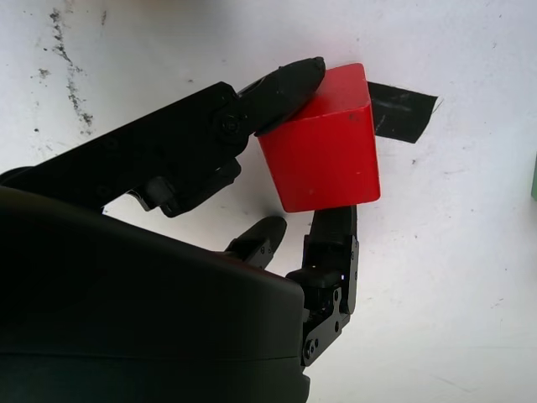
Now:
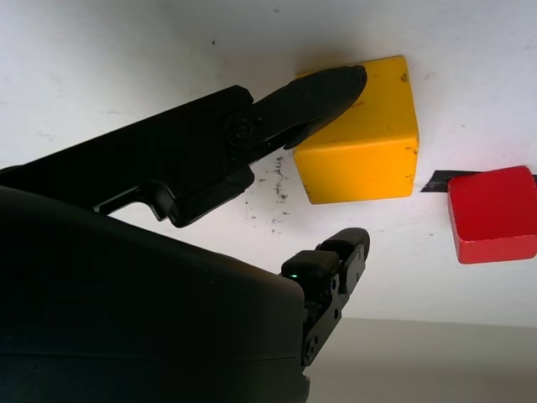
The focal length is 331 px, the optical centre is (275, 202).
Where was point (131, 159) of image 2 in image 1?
on the gripper
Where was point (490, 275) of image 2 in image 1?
[395, 312]
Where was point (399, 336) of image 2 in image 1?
out of view
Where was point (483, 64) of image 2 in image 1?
out of view
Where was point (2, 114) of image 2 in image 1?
out of view
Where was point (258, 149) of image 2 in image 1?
on the gripper
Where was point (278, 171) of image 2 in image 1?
[63, 52]
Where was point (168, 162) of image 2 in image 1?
on the gripper
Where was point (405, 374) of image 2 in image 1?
out of view
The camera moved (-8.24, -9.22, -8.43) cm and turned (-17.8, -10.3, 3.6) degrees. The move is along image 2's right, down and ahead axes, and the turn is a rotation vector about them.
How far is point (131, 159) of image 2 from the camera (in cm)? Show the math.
Match in image 1: it moves with the camera, so can't triangulate
Depth by eye ≈ 7.6 cm
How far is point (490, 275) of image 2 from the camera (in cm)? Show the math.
Match in image 1: (395, 312)
Lens distortion: small
Without the rotation = (395, 312) rotated by (17.8, 10.3, -3.6) degrees = (464, 200)
Disparity in y = 200 - 275 = -75 px
Pixels from centre = 200 - 202 = -2 px
Depth = (focal length * move down - pixels from centre * move ahead) / disparity = (331 * (-9.22) - (-2) * (-8.43)) / (-75) = (-3051.82 - 16.86) / (-75) = -3068.68 / (-75) = 40.9 cm
